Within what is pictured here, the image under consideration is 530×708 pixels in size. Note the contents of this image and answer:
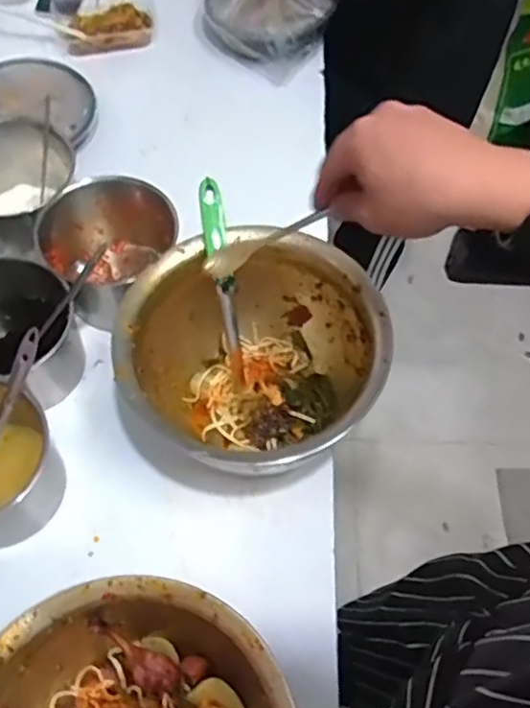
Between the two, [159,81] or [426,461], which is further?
[426,461]

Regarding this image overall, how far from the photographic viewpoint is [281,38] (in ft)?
3.388

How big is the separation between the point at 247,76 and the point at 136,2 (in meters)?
0.238

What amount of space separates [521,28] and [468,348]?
0.777 metres

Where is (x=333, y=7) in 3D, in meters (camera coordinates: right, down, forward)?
(0.107, -0.521, 1.063)

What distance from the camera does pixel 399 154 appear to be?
0.406 meters

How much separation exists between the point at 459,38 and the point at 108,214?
0.685 meters

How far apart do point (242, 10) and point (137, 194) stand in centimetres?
40.5

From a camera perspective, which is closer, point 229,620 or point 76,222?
point 229,620

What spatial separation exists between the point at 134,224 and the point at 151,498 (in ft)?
1.256

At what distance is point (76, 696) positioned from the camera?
548 mm

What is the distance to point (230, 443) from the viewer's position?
722 millimetres

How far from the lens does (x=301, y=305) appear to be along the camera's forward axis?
778 millimetres

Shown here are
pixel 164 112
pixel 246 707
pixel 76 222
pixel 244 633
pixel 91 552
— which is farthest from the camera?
pixel 164 112

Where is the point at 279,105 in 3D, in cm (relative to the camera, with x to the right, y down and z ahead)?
(2.4, -38.2, 106.0)

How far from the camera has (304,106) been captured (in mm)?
1052

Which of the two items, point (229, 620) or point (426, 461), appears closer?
point (229, 620)

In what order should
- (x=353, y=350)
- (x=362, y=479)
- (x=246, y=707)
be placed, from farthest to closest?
(x=362, y=479) → (x=353, y=350) → (x=246, y=707)

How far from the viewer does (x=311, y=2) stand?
1.058 metres

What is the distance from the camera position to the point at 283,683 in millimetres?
453

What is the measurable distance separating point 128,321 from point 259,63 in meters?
0.587

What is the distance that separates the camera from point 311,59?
1.080 metres

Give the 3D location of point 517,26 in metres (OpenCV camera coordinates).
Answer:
(0.619, -0.774, 1.655)
